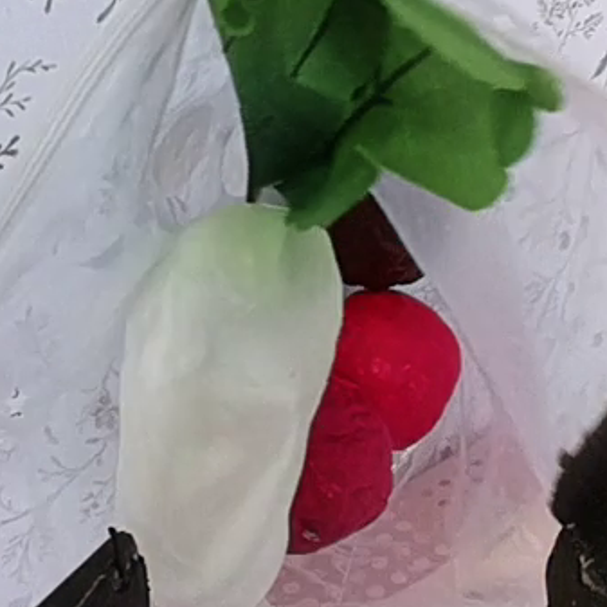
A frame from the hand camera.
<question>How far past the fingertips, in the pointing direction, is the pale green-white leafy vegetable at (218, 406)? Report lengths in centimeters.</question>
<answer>roughly 4.8 centimeters</answer>
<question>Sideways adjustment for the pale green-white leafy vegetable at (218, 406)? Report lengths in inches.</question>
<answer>1.1 inches to the left</answer>
